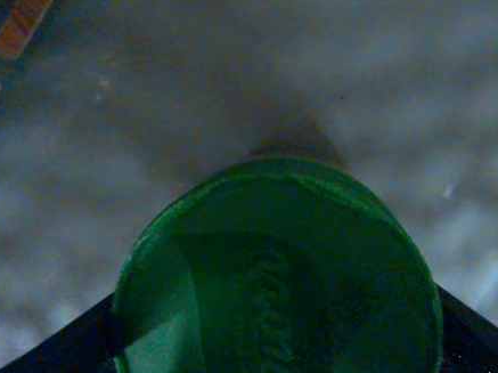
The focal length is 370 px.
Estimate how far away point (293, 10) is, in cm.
14.8
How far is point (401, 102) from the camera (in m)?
0.155
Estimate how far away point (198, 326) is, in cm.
7.3
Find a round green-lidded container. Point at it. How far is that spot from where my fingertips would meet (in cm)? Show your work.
Where the fingertips would meet: at (276, 299), depth ≈ 9.5 cm
Round green-lidded container: at (275, 282), depth ≈ 7.2 cm
Forward = object depth - fingertip depth = 7.2 - 9.5 = -2.3 cm
Right of the fingertips ≈ 0.0 cm
Down from the fingertips ≈ -1.2 cm
Straight-line distance = sqrt(forward^2 + right^2 + down^2) = sqrt((-2.3)^2 + 0.0^2 + (-1.2)^2) = 2.6 cm
